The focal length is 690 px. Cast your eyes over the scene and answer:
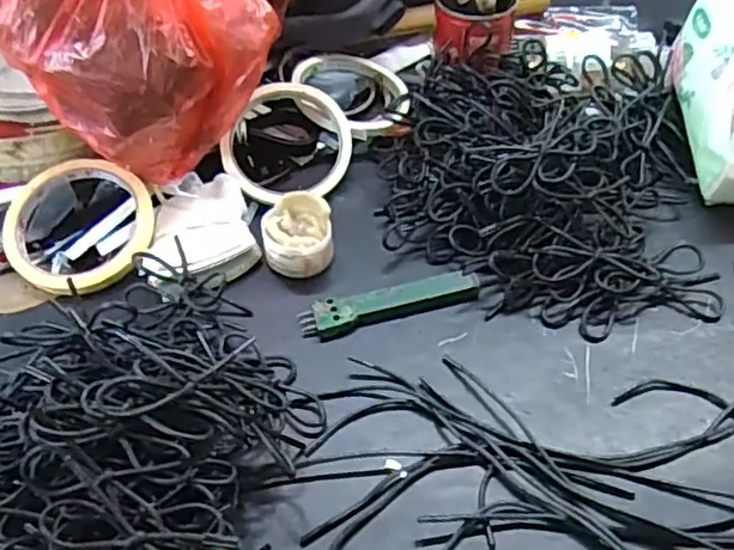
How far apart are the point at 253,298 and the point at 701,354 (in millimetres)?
264

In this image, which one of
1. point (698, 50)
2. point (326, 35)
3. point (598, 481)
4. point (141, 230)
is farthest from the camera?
point (326, 35)

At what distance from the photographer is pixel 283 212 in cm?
44.1

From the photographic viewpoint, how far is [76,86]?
16.23 inches

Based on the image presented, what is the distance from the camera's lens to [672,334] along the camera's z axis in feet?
1.314

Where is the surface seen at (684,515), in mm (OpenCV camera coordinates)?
(150, 114, 327)

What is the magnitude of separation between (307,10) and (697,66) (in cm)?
29.0

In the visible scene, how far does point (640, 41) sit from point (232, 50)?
31.8 cm

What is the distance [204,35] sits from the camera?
423 mm

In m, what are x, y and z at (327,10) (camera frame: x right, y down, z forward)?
(-0.030, -0.204, 0.531)

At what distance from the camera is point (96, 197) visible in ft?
1.533

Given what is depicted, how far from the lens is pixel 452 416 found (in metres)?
0.361

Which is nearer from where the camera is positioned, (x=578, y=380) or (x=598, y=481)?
(x=598, y=481)

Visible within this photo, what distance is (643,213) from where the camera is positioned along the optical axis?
467mm

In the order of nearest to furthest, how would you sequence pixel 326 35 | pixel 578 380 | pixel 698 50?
pixel 578 380 → pixel 698 50 → pixel 326 35

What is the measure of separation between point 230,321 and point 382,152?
182 millimetres

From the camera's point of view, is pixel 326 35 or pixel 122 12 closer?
pixel 122 12

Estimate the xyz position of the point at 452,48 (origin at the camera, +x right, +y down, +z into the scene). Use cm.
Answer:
(6.8, -18.1, 55.0)

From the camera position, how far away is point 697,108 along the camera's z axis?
1.585 feet

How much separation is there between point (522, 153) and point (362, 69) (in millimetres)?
190

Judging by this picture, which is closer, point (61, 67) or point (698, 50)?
point (61, 67)

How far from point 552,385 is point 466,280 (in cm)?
8.3

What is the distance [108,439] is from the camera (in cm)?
30.6
